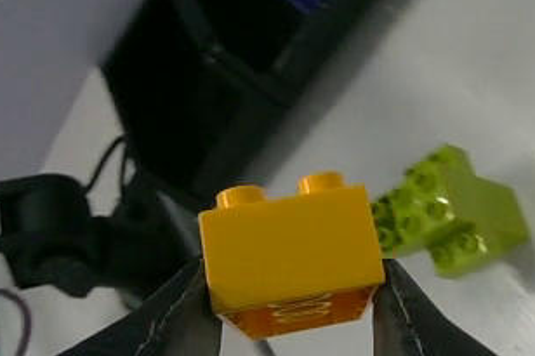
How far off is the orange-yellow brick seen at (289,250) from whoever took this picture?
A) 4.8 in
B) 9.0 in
A) 4.8 in
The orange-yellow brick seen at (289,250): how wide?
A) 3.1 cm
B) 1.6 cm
A) 3.1 cm
